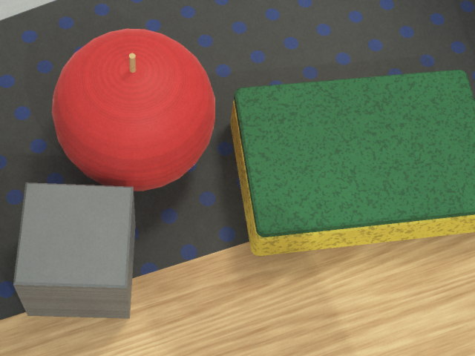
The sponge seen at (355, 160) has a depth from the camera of 375mm.
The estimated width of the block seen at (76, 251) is 45mm.
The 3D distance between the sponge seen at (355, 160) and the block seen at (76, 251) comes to 126mm.
